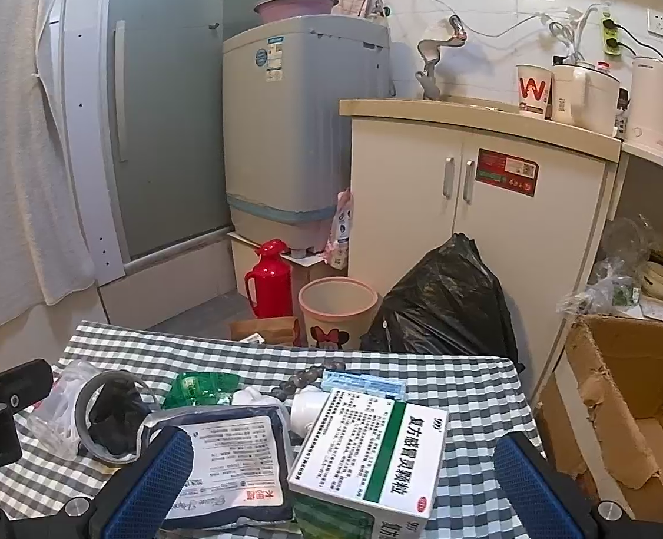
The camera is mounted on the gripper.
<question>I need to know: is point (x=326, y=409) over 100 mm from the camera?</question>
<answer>Yes.</answer>
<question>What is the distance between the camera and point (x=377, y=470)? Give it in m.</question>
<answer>It's 0.168 m away.</answer>
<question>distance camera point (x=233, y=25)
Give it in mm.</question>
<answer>1180 mm, roughly.</answer>
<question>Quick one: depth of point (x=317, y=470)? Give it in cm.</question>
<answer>About 17.0 cm from the camera.</answer>
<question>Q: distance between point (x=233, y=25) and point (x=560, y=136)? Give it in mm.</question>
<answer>It's about 1242 mm.</answer>
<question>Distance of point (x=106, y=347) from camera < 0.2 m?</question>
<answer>No.</answer>
